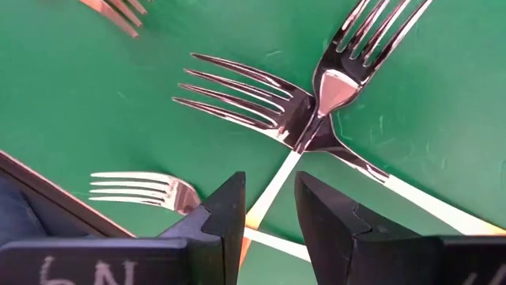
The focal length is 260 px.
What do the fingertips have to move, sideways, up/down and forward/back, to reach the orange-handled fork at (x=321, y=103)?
Right: 18 millimeters / up: 33 millimeters / forward: 10 millimeters.
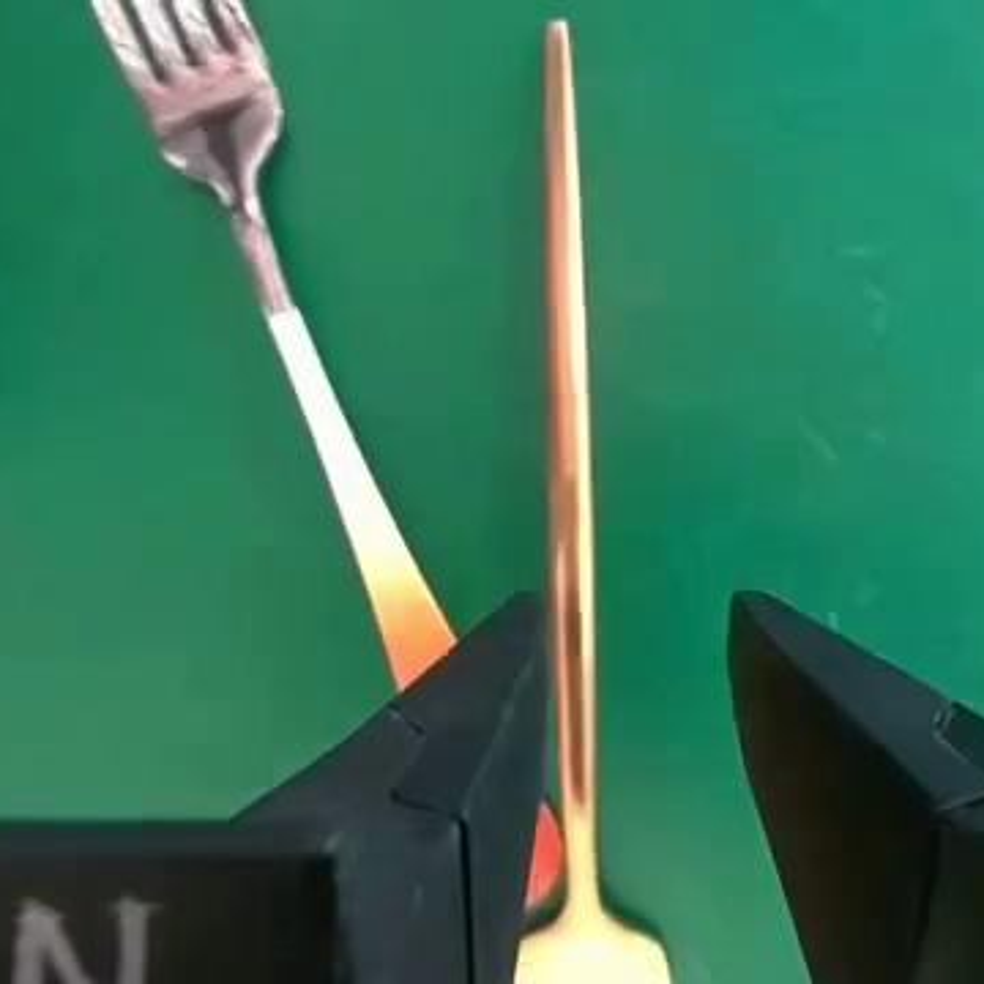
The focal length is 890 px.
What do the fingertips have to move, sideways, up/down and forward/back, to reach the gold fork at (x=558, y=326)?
Left: 13 millimeters / up: 31 millimeters / forward: 39 millimeters.
